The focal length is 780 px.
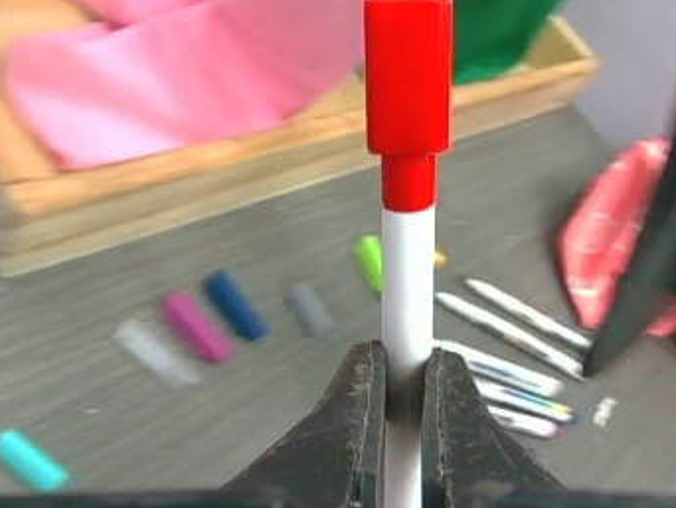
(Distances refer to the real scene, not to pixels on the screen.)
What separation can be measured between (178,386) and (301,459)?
29.5cm

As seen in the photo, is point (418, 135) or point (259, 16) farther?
point (259, 16)

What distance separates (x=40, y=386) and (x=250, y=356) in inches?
4.05

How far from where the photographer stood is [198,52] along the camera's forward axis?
47.9cm

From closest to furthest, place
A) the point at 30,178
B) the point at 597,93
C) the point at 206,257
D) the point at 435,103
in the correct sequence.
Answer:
1. the point at 435,103
2. the point at 30,178
3. the point at 206,257
4. the point at 597,93

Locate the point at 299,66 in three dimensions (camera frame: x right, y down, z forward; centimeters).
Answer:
(-2.2, -11.1, 46.5)

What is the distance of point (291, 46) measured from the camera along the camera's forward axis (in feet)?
1.493

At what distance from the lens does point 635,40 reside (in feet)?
2.473

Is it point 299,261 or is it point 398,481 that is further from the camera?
point 299,261

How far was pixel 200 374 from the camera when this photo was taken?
38.4cm

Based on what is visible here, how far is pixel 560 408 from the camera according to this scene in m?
0.484

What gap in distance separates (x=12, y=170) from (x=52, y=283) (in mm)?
61

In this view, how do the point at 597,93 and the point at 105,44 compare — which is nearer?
the point at 105,44

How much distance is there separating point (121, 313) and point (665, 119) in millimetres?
595

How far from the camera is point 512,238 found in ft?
1.911

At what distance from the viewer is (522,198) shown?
620 mm

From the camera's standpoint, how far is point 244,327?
407 millimetres

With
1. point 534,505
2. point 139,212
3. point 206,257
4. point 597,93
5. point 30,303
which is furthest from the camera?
point 597,93

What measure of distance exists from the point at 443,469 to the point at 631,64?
76.6 centimetres

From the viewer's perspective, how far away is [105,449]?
0.341m

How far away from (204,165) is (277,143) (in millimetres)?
52

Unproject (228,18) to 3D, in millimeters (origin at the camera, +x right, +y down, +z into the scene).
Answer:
(-65, -142, 479)

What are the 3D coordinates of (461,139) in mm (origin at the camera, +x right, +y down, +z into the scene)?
(101, -93, 625)
